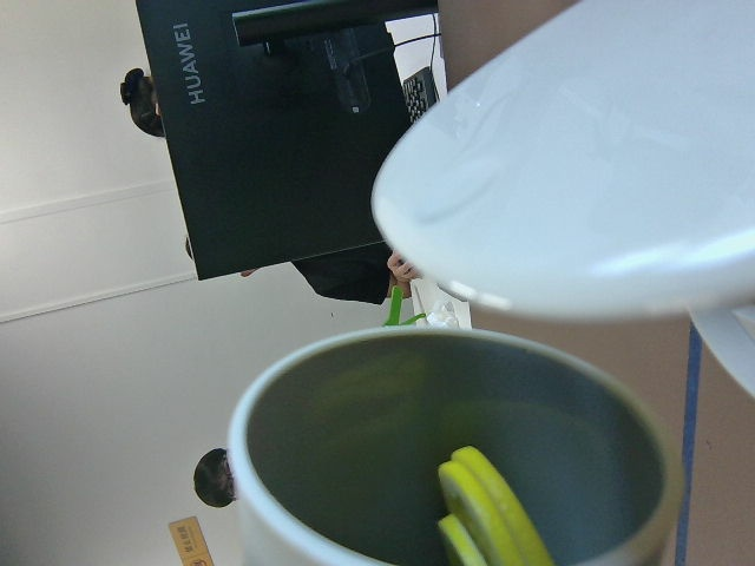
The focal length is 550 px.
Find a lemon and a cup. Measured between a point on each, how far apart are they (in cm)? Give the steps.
Lemon: at (467, 500), depth ≈ 11.7 cm
Cup: at (345, 430), depth ≈ 13.6 cm
Gap in the image plane ≈ 2.9 cm
Depth gap = 13.6 − 11.7 = 1.9 cm
Straight-line distance = √(gap in the image plane² + depth gap²) = √(2.9² + 1.9²) = 3.5 cm
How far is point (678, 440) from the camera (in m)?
0.40
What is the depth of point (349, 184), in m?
0.72
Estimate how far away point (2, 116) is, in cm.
223.2
